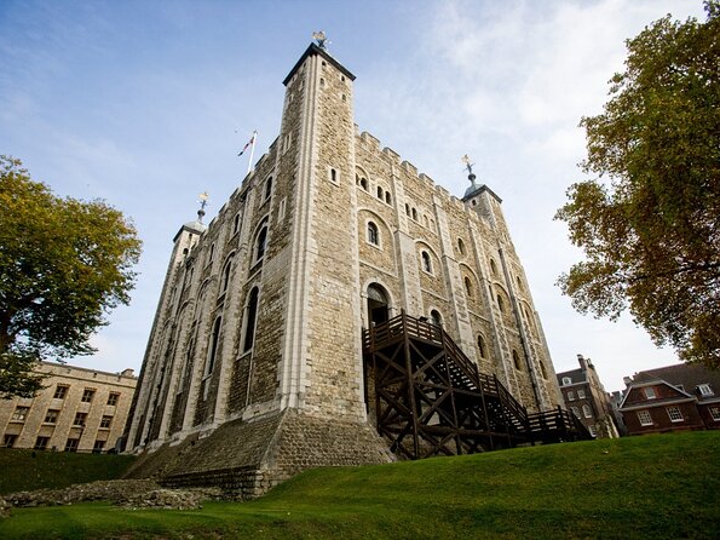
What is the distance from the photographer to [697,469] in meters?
5.02

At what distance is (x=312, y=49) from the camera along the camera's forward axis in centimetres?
2038

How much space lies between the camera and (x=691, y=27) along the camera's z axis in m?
9.93

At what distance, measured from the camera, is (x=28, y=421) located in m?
31.9

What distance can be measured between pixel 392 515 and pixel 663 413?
1533 inches

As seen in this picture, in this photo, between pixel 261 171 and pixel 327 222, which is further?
pixel 261 171

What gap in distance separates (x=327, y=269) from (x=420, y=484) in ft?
28.4

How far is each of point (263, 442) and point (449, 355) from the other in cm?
799

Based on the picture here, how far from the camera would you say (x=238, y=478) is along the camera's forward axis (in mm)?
9677

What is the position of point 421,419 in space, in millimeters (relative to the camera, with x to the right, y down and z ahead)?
(2088, 5077, 12785)

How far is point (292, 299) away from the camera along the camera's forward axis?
43.3 feet

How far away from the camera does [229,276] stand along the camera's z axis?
20.4 meters

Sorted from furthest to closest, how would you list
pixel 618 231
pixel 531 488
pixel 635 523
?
pixel 618 231 > pixel 531 488 > pixel 635 523

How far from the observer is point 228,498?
9.53 m

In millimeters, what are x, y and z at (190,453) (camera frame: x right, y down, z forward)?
(-6479, 6998, 14289)

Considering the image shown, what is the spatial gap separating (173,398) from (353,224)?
14668mm

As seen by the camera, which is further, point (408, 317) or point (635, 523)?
point (408, 317)

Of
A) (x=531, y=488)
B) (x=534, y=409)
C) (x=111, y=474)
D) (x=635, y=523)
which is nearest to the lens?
(x=635, y=523)

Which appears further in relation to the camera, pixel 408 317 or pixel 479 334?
pixel 479 334

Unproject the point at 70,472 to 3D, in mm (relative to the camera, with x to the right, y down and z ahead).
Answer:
(-13498, 9449, 17400)

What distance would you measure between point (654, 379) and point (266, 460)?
3976 centimetres

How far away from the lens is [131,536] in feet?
15.4

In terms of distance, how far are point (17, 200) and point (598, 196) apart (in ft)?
78.4
